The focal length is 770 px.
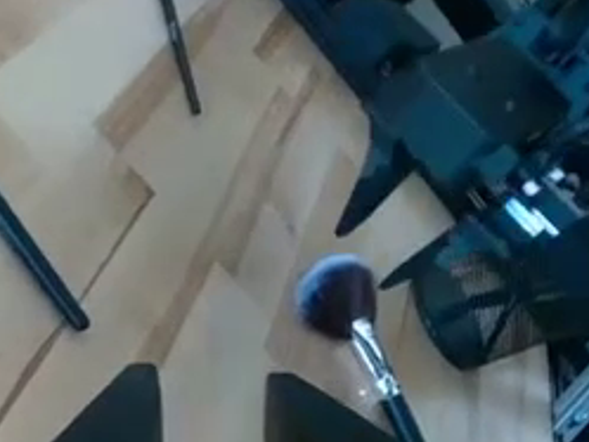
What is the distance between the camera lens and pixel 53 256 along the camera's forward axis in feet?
0.934

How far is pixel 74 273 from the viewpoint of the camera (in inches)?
11.42

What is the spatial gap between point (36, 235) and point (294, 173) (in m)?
0.217

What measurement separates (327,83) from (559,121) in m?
0.271

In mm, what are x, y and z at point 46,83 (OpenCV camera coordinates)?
(-110, -61, 328)

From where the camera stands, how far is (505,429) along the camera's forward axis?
0.544 m

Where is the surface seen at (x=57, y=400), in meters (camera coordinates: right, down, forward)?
(-0.083, 0.063, 0.256)

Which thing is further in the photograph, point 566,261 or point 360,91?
point 360,91

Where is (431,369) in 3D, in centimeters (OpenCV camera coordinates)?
(8.3, 9.4, 49.9)

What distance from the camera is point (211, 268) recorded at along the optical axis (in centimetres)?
36.4

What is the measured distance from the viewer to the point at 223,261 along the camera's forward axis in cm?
37.3

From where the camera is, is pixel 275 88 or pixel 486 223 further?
pixel 275 88

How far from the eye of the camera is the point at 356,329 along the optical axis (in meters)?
0.427

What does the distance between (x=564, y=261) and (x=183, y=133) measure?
0.615 ft

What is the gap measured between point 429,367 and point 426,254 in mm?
121

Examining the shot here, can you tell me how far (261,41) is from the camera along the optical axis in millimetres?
526

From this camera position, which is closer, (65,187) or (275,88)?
(65,187)

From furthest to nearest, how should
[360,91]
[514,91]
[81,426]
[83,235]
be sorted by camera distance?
[360,91] > [514,91] > [83,235] > [81,426]

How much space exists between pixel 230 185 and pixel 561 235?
0.530 ft

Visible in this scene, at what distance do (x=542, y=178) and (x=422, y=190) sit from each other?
0.285 m

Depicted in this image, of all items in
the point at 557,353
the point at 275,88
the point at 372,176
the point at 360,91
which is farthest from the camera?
the point at 557,353

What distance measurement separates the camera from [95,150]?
1.102 feet

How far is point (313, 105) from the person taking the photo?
1.780 feet
